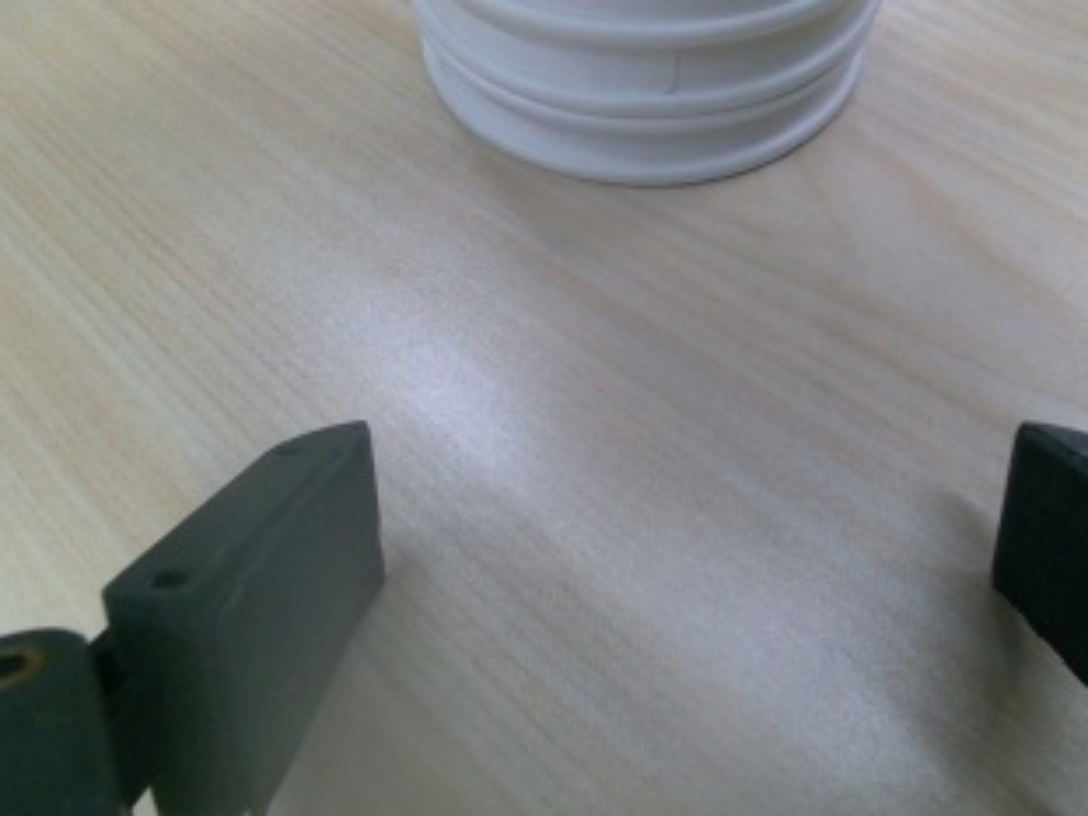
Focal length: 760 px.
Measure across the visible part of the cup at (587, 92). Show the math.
True span ≈ 7.5 cm
Endpoints: (439, 92), (848, 92)
Span in the image = 848 − 439 = 409 px
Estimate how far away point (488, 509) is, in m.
0.107
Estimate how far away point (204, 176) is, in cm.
13.8
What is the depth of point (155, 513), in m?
0.107
